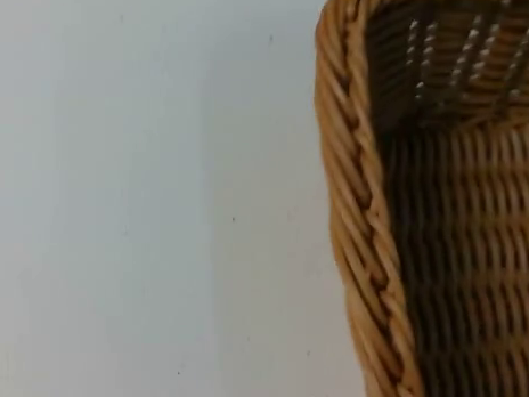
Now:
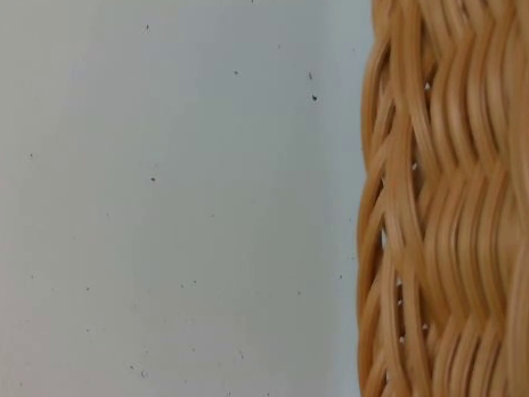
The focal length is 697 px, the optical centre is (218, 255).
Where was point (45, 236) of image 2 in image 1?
[271, 288]
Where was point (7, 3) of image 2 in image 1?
[215, 63]
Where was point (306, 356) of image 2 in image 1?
out of view
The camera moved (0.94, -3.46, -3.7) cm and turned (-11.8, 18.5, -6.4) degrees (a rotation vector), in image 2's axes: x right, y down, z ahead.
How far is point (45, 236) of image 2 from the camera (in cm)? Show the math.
Same point in image 1: (271, 288)
Lens distortion: small
With the camera's turn undone = (271, 288) rotated by (11.8, -18.5, 6.4) degrees = (45, 134)
Parallax in y = 134 - 236 = -102 px
Pixels from centre = 134 - 255 = -121 px
Depth = (focal length * move down - pixels from centre * move ahead) / parallax = (697 * (-3.46) - (-121) * (-3.7)) / (-102) = (-2411.62 - 447.7) / (-102) = -2859.32 / (-102) = 28.0 cm
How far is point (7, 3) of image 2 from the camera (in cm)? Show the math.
Same point in image 1: (215, 63)
Lens distortion: small
With the camera's turn undone = (215, 63) rotated by (11.8, -18.5, 6.4) degrees = (5, -132)
Parallax in y = -132 - 3 = -135 px
Pixels from centre = -132 - 255 = -387 px
Depth = (focal length * move down - pixels from centre * move ahead) / parallax = (697 * (-3.46) - (-387) * (-3.7)) / (-135) = (-2411.62 - 1431.9) / (-135) = -3843.52 / (-135) = 28.5 cm
